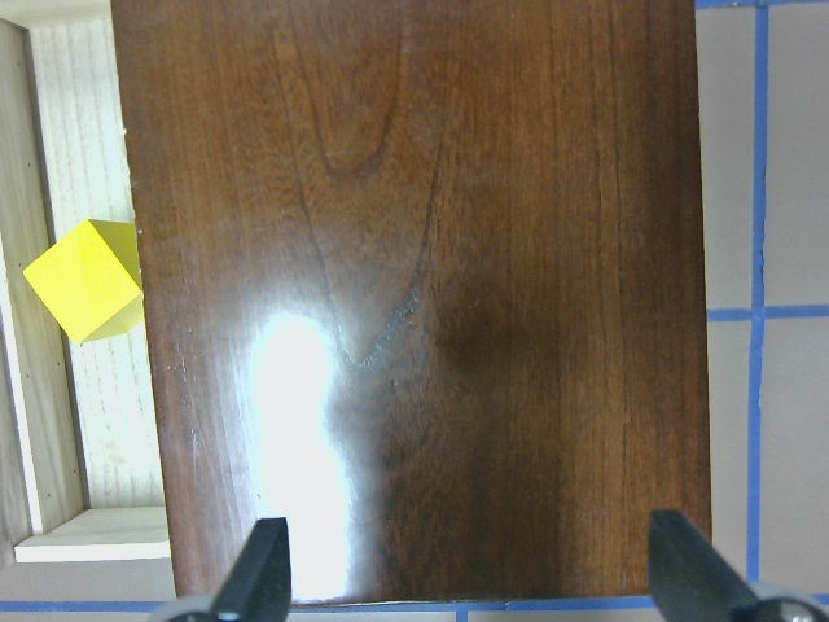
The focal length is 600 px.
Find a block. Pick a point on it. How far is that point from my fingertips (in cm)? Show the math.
Where the fingertips would meet: pixel (464, 528), depth: about 16.0 cm
Block: pixel (84, 279), depth: about 32.5 cm
Forward = object depth - fingertip depth = 32.5 - 16.0 = 16.5 cm
Right of the fingertips: about -19.3 cm
Down from the fingertips: about -7.6 cm
Total distance = sqrt(forward^2 + right^2 + down^2) = sqrt(16.5^2 + (-19.3)^2 + (-7.6)^2) = 26.5 cm
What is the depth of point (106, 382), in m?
0.383
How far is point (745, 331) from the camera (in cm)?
47.5
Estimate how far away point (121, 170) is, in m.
0.370
